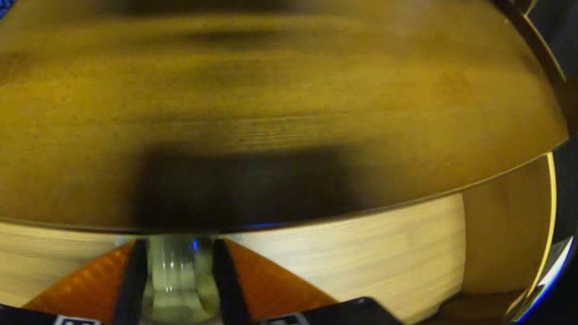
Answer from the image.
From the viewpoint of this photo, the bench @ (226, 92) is 3.5 inches away.
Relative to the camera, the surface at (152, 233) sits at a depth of 2.9 inches.
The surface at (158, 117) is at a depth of 3.2 inches.
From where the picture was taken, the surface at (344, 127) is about 3.8 inches away.
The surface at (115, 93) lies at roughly 3.1 inches from the camera.
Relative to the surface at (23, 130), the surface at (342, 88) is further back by 1.4 inches.
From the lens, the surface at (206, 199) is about 3.1 inches away.
